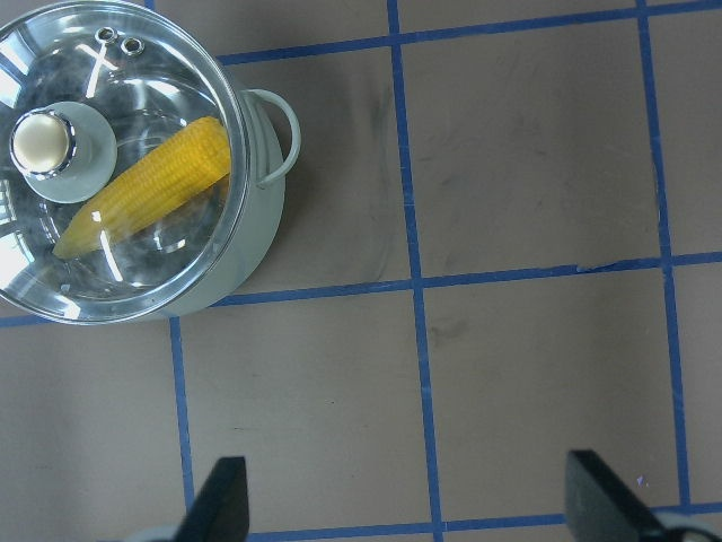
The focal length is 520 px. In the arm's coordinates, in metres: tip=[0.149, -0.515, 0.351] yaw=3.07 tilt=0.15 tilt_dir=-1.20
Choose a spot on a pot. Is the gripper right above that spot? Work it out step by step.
Pot: at (264, 213)
Where the gripper would land: (401, 345)
Offset right in the picture ~ -0.114 m
Offset up in the picture ~ 0.121 m
Picture right, in the arm's axes = (cos(yaw), sin(yaw)) = (cos(3.07), sin(3.07)) = (-0.997, 0.072)
Picture up, in the arm's axes = (-sin(yaw), cos(yaw)) = (-0.072, -0.997)
Move = offset right * picture right + offset up * picture up = -0.114 * (-0.997, 0.072) + 0.121 * (-0.072, -0.997) = (0.105, -0.129) m
Target = tip + move = (0.149, -0.515) + (0.105, -0.129) = (0.254, -0.644) m
Length of the move = sqrt(0.105**2 + (-0.129)**2) = 0.166 m
Lined up (within 0.02 m)? 0.166 >= 0.02, so no
